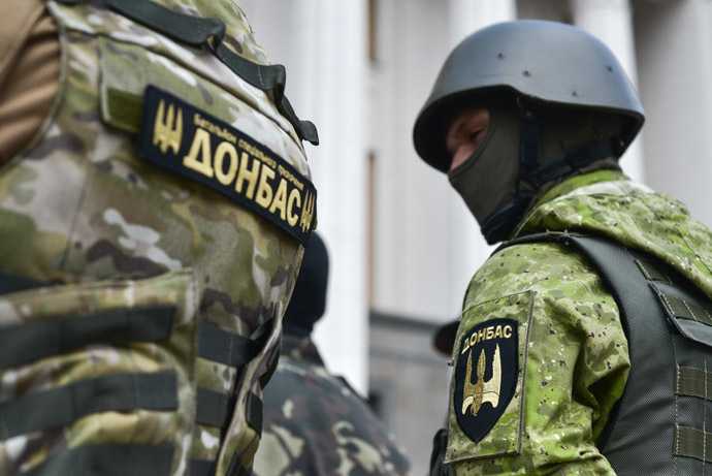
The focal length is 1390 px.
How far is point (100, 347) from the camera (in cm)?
118.4
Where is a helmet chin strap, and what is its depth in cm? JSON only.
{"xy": [540, 171], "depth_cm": 188.3}
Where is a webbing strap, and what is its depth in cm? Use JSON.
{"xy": [528, 143], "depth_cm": 188.6}
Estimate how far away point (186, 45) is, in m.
1.280
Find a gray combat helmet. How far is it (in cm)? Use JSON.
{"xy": [528, 77], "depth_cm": 193.2}
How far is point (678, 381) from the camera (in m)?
1.574
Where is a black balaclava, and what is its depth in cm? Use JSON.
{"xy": [504, 152], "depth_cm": 190.5}
